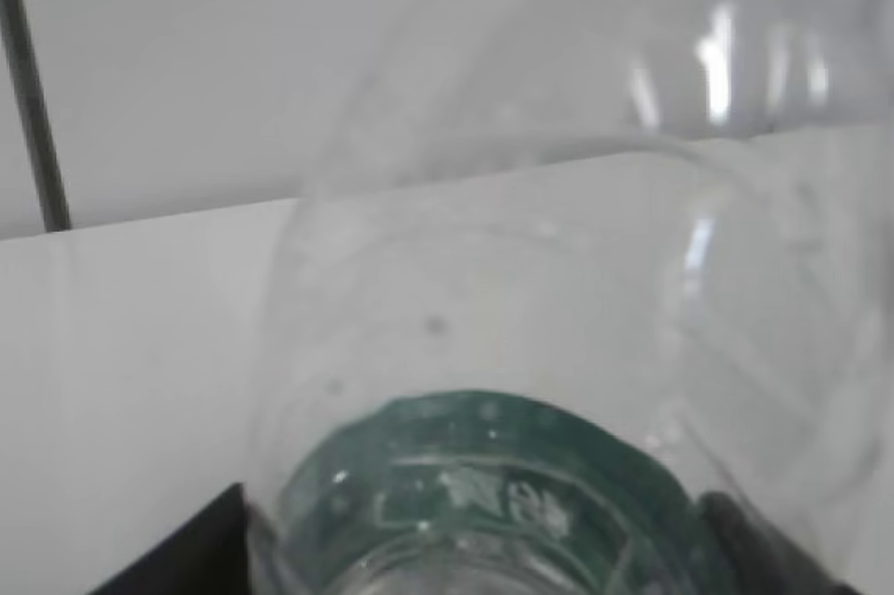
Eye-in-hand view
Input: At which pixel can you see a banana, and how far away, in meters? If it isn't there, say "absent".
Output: absent
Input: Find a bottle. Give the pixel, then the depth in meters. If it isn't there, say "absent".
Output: 567,362, 0.263 m
